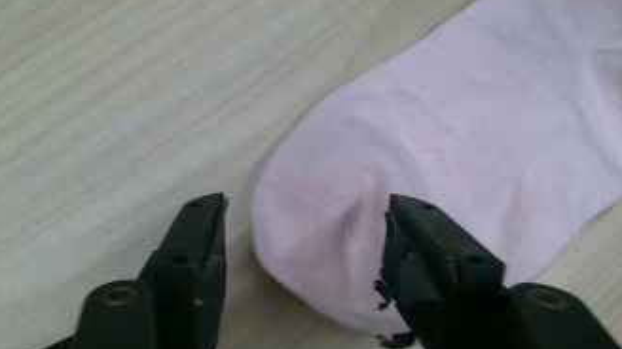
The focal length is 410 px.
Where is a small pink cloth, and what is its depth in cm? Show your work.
Position in the image: (507, 126)
Edge pixels: (416, 44), (554, 255)
Size in the image = sqrt((554 - 416)^2 + (255 - 44)^2) = 252 px
True size: about 8.3 cm
Distance from the camera = focal length * true size / size in the image = 410 * 8.3 / 252 = 13.5 cm
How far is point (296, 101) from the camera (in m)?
0.14
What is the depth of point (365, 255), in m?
0.10
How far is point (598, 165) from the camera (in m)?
0.14
